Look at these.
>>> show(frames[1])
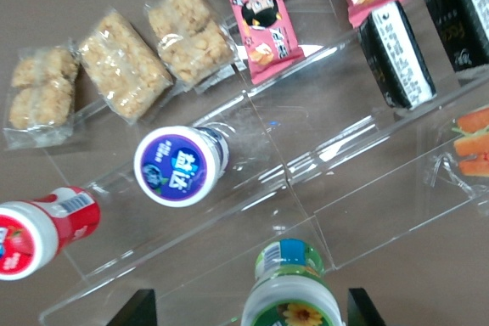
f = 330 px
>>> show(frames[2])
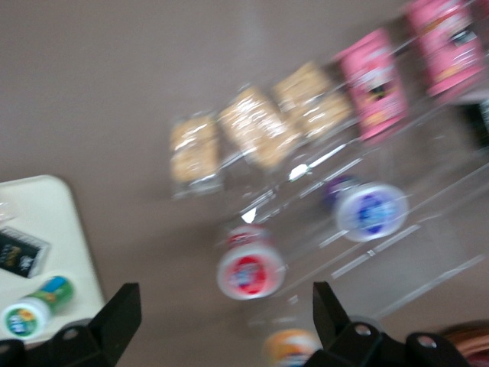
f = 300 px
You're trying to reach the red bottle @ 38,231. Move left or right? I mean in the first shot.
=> left
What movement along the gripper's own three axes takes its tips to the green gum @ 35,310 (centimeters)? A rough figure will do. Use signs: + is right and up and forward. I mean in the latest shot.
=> (-28, -15, +22)
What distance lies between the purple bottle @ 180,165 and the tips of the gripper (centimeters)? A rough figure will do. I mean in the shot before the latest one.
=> 10
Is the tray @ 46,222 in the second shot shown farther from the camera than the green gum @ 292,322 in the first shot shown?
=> Yes.
